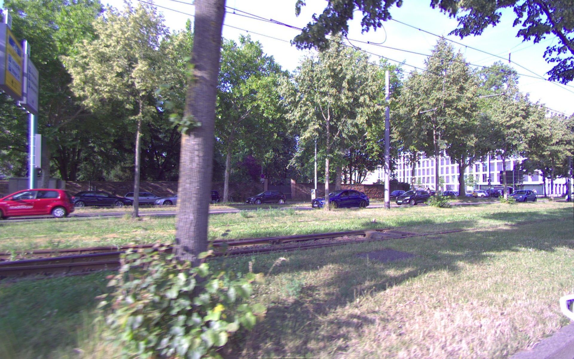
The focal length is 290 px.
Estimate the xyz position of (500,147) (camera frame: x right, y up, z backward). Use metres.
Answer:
(19.79, 3.09, -27.65)

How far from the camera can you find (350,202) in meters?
21.0

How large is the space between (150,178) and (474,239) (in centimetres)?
3543

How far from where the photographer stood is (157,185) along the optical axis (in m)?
35.2

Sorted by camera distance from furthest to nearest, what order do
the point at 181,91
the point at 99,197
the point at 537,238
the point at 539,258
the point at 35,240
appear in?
the point at 99,197 → the point at 537,238 → the point at 35,240 → the point at 539,258 → the point at 181,91

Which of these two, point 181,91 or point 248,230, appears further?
point 248,230

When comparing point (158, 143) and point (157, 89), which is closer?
point (157, 89)

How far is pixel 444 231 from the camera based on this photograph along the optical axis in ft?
29.3

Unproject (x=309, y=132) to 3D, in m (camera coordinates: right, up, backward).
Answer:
(1.09, 2.57, -15.85)

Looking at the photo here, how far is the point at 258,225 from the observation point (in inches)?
390

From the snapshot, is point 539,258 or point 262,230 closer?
point 539,258

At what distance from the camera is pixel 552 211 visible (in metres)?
15.9

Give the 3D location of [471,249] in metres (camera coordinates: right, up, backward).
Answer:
(4.09, -1.47, -6.62)

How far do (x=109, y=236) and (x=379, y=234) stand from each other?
24.6 ft

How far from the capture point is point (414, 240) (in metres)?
7.47

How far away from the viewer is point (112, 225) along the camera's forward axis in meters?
9.66

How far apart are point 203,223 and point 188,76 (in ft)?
26.7

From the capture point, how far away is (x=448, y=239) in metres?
7.52

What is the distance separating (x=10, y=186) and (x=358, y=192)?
31457mm

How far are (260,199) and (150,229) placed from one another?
773 inches

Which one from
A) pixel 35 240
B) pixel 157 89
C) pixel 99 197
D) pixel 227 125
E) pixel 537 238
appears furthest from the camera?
pixel 227 125

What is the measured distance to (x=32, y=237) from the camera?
24.8 feet

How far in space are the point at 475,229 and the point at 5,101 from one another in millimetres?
35579
